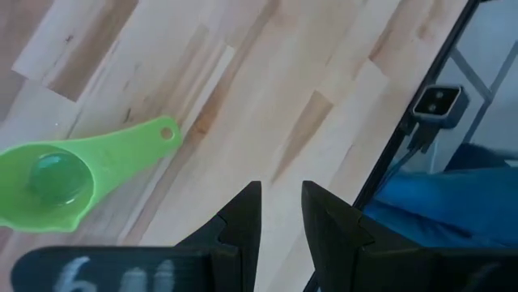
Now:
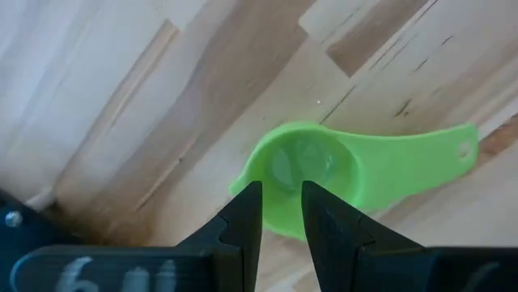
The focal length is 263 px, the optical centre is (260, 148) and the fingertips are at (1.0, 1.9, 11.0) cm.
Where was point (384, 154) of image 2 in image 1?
[101, 150]
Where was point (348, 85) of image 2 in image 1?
[77, 107]
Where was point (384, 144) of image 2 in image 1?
[99, 142]
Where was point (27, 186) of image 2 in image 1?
out of view
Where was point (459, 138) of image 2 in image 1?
[159, 127]
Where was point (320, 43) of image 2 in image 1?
[41, 80]
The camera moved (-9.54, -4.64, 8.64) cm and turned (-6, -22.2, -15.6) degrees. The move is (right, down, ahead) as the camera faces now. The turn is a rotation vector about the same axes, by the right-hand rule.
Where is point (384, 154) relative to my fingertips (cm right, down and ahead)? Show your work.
In image 1: (101, 150)
Lens distortion: small
With the camera's turn undone = (101, 150) rotated by (6, 22.2, 15.6) degrees = (225, 99)
Parallax in x = 225 - 384 = -159 px
Pixels from centre = 225 - 260 = -35 px
Depth = (focal length · move right - pixels from centre · move ahead) / parallax = (263 · (-9.54) - (-35) · 8.64) / (-159) = (-2509.02 - (-302.4)) / (-159) = -2206.62 / (-159) = 13.9 cm
Right of the camera = (x - centre x) · depth / focal length = (384 - 260) · 13.9 / 263 = 6.6 cm
Down from the camera = (y - centre y) · depth / focal length = (154 - 148) · 13.9 / 263 = 0.3 cm
Offset = (right, down, depth) - fingertips = (6.6, 0.3, 13.9) - (1.0, 1.9, 11.0) = (5.6, -1.6, 2.9) cm
Between the fingers? no
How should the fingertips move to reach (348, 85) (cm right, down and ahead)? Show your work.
In image 1: (77, 107)
Lens distortion: small
With the camera's turn undone = (77, 107) rotated by (6, 22.2, 15.6) degrees = (215, 58)
Parallax in x = 215 - 348 = -133 px
Pixels from centre = 215 - 260 = -45 px
Depth = (focal length · move right - pixels from centre · move ahead) / parallax = (263 · (-9.54) - (-45) · 8.64) / (-133) = (-2509.02 - (-388.8)) / (-133) = -2120.22 / (-133) = 15.9 cm
Right of the camera = (x - centre x) · depth / focal length = (348 - 260) · 15.9 / 263 = 5.3 cm
Down from the camera = (y - centre y) · depth / focal length = (85 - 148) · 15.9 / 263 = -3.8 cm
Offset = (right, down, depth) - fingertips = (5.3, -3.8, 15.9) - (1.0, 1.9, 11.0) = (4.3, -5.7, 4.9) cm
Between the fingers? no
